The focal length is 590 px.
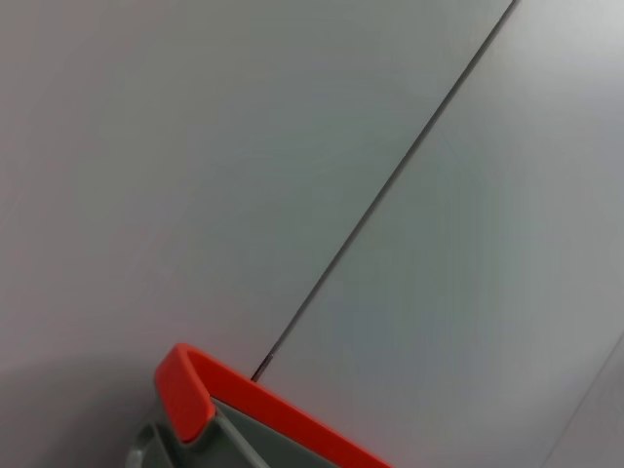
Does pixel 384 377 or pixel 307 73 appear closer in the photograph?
pixel 307 73

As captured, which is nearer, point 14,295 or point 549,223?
point 14,295

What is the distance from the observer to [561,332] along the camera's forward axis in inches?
26.25

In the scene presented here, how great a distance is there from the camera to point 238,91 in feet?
1.480

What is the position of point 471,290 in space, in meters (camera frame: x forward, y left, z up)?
(0.594, -0.165, -0.052)

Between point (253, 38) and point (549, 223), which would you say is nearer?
point (253, 38)

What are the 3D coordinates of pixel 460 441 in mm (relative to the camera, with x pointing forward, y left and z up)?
(621, -160, -211)

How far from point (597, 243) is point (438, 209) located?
0.762ft

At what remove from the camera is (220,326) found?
0.474m

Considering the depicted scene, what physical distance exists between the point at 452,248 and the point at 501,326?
0.114m

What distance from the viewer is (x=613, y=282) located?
2.282ft

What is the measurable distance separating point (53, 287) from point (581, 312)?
555mm

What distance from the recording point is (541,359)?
0.659m

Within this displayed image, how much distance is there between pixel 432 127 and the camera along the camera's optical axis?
0.539 meters

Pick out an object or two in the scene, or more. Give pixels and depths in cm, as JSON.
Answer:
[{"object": "orange clip", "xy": [196, 391], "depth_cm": 32.4}]

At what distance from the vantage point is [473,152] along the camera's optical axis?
56.6 cm

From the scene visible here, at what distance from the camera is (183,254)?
0.451 metres

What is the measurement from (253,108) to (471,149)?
0.734ft
